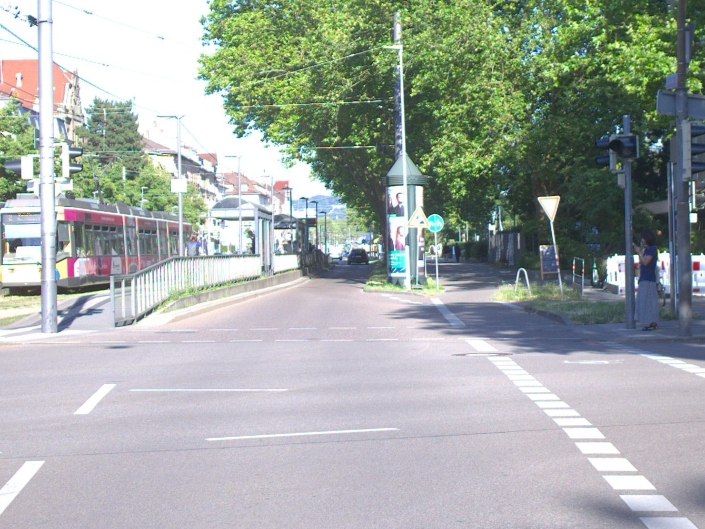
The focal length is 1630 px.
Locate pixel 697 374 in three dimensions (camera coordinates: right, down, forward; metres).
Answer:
(3.52, 1.12, 16.62)

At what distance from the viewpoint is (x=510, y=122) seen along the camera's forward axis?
6645 centimetres

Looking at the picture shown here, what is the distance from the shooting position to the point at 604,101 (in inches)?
2620

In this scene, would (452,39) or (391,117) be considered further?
(391,117)

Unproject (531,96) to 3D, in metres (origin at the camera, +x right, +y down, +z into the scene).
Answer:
(7.18, -6.72, 65.58)

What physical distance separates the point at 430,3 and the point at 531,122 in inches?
248

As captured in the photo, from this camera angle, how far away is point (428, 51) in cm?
6496

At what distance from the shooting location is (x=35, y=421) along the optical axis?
1285 cm

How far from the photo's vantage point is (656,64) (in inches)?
1671

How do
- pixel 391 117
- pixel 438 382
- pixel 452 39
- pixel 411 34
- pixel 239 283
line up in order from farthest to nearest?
pixel 391 117
pixel 411 34
pixel 452 39
pixel 239 283
pixel 438 382

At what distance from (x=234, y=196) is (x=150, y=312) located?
32308 millimetres

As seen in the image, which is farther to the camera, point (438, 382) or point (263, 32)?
point (263, 32)

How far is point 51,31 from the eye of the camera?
27.8 meters

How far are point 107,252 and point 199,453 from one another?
48691mm

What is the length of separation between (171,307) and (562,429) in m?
22.7

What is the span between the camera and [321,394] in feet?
48.6

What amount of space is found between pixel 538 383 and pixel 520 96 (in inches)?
2010

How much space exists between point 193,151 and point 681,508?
32.3 meters

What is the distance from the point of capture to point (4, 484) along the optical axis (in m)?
9.66

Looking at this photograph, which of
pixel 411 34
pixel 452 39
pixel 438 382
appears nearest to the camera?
pixel 438 382

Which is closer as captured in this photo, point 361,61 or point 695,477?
point 695,477

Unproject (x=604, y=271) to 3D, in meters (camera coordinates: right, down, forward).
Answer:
(8.79, 0.25, 56.92)

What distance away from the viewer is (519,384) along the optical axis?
15775mm
